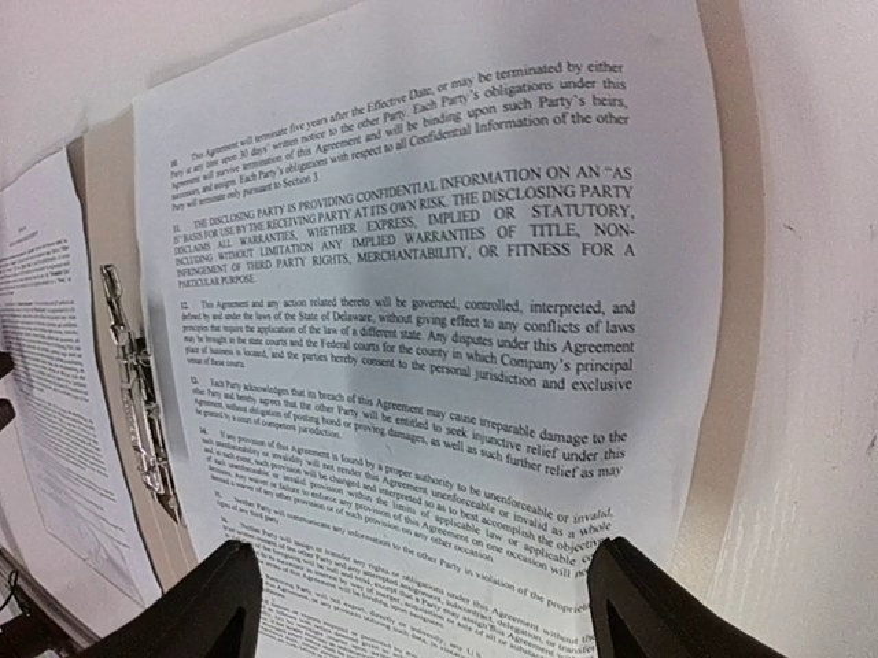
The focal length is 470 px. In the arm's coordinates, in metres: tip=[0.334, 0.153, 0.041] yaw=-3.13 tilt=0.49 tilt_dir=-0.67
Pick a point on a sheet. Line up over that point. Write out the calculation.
Sheet: at (431, 220)
Where the gripper would land: (481, 486)
Gap right in the image ≈ -0.014 m
Gap up in the image ≈ 0.075 m
Image right, in the arm's axes = (cos(yaw), sin(yaw)) = (cos(-3.13), sin(-3.13)) = (-1.000, -0.012)
Image up, in the arm's axes = (-sin(yaw), cos(yaw)) = (0.012, -1.000)
Move = gap right × image right + gap up × image up = -0.014 × (-1.000, -0.012) + 0.075 × (0.012, -1.000) = (0.015, -0.075) m
Target = tip + move = (0.334, 0.153) + (0.015, -0.075) = (0.349, 0.078) m
Distance to move = √(0.015² + (-0.075)²) = 0.076 m
Already lined up (within 0.02 m)? 0.076 ≥ 0.02, so no
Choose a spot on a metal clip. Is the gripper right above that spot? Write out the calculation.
Metal clip: at (132, 355)
Where the gripper would land: (481, 486)
Gap right in the image ≈ -0.166 m
Gap up in the image ≈ 0.026 m
Image right, in the arm's axes = (cos(yaw), sin(yaw)) = (cos(-3.13), sin(-3.13)) = (-1.000, -0.012)
Image up, in the arm's axes = (-sin(yaw), cos(yaw)) = (0.012, -1.000)
Move = gap right × image right + gap up × image up = -0.166 × (-1.000, -0.012) + 0.026 × (0.012, -1.000) = (0.166, -0.024) m
Target = tip + move = (0.334, 0.153) + (0.166, -0.024) = (0.500, 0.129) m
Distance to move = √(0.166² + (-0.024)²) = 0.168 m
Lined up (within 0.02 m)? 0.168 ≥ 0.02, so no
